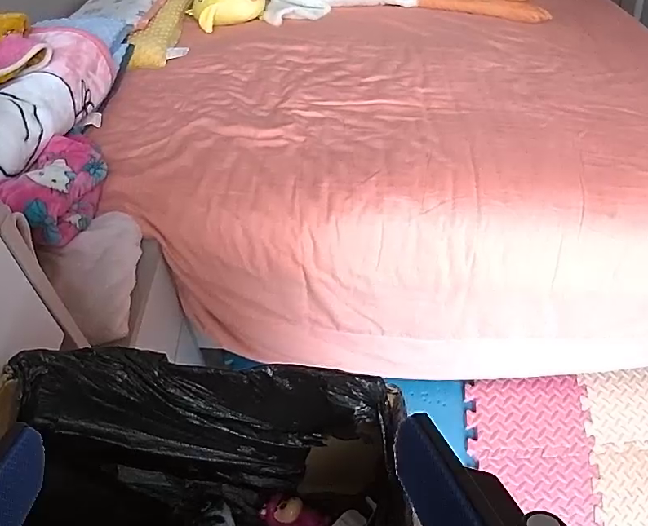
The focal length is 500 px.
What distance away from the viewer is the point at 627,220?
76.1 cm

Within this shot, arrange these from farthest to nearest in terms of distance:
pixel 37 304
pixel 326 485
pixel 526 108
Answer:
pixel 526 108 > pixel 326 485 > pixel 37 304

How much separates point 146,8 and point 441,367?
1.19 metres

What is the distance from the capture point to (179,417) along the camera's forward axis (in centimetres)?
37.1

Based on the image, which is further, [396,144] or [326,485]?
[396,144]

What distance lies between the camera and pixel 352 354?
3.102ft

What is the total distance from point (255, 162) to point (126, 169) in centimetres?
22.6

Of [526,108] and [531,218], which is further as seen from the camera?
[526,108]

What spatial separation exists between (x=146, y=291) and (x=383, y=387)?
499 millimetres

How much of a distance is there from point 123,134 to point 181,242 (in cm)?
29.4

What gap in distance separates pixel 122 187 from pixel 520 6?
1.21 metres

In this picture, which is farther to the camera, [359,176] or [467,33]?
[467,33]

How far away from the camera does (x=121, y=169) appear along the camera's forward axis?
0.81 m

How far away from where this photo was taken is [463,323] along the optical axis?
2.852ft

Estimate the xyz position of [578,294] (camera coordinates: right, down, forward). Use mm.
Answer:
(459, 49, 811)

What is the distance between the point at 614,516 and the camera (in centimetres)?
81.5

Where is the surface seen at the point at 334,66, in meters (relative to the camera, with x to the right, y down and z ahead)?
(0.037, -0.442, 1.072)

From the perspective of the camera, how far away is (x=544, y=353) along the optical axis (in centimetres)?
92.4

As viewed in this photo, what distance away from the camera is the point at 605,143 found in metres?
0.87

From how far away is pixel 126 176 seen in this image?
79.2 cm

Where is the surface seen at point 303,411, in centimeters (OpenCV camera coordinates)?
(-1.3, 10.9, 35.8)

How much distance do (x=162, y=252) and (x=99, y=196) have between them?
142 millimetres

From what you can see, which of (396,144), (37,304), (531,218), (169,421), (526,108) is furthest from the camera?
(526,108)
